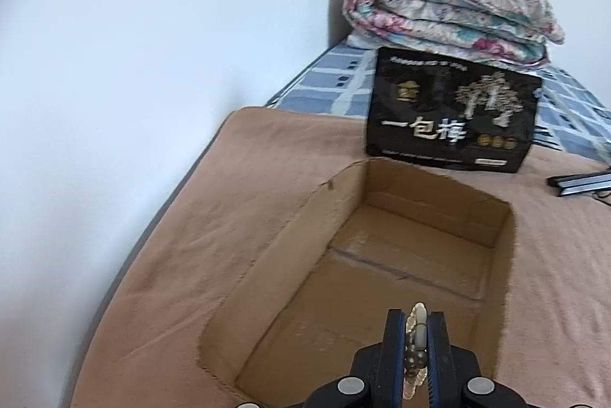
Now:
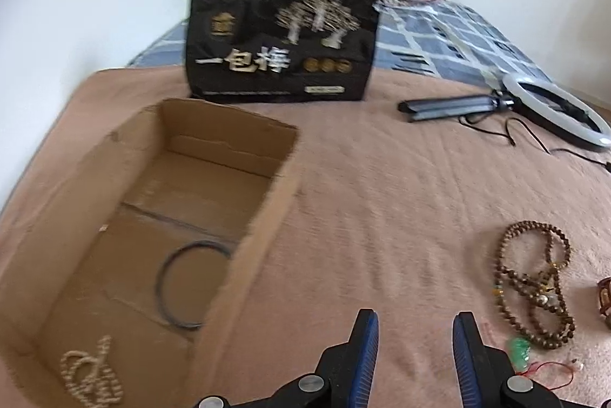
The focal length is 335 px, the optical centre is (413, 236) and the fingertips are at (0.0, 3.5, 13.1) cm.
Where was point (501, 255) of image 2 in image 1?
out of view
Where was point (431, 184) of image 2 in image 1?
[586, 253]
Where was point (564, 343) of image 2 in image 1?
out of view
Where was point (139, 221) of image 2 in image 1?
[356, 267]
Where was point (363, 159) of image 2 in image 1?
[535, 229]
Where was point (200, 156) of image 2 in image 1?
[402, 213]
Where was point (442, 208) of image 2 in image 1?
[597, 273]
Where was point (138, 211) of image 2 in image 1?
[353, 258]
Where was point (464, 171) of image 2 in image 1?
[604, 241]
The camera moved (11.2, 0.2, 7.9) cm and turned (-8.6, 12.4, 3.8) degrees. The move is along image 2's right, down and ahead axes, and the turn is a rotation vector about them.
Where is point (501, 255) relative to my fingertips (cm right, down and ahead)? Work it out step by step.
In image 1: out of view, so can't triangulate
Depth by eye ≈ 28.9 cm
Right of the camera ≈ 7.8 cm
Down from the camera ≈ 1.7 cm
From the fingertips = (right, down, depth) − fingertips = (7.8, 1.7, 28.9) − (0.0, 3.5, 13.1) = (7.8, -1.8, 15.8) cm
Is that point where the fingertips would close? no
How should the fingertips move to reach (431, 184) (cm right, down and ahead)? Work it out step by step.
In image 1: (586, 253)
Lens distortion: too large to triangulate
Depth by eye ≈ 33.8 cm
Right of the camera = (x − centre x) × depth ÷ focal length = (431 − 413) × 33.8 ÷ 335 = 1.8 cm
Down from the camera = (y − centre y) × depth ÷ focal length = (184 − 236) × 33.8 ÷ 335 = -5.2 cm
From the fingertips = (right, down, depth) − fingertips = (1.8, -5.2, 33.8) − (0.0, 3.5, 13.1) = (1.8, -8.7, 20.7) cm
Is that point where the fingertips would close? no
